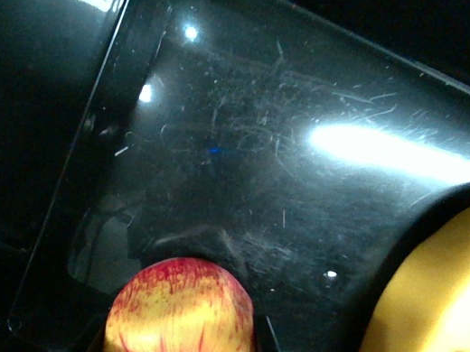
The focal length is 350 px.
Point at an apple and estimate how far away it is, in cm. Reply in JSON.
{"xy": [177, 307], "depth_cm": 13.5}
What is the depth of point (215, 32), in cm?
16.2
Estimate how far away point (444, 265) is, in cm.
14.9
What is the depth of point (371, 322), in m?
0.178
